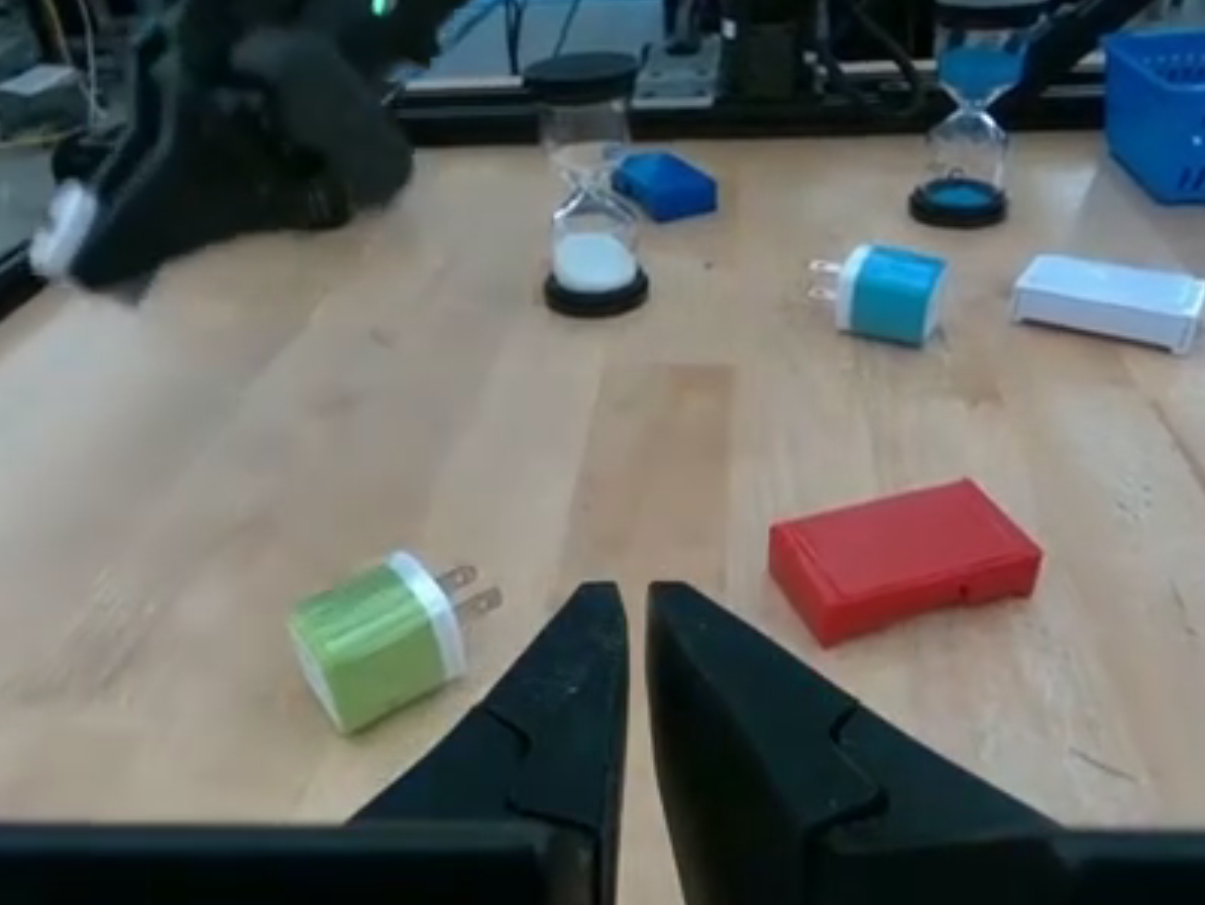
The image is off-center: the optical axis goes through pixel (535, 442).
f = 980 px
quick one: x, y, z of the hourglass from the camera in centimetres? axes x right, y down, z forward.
(2.5, -10.1, 41.4)
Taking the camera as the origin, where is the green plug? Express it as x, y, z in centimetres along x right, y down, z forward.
(-3.8, 4.6, 22.8)
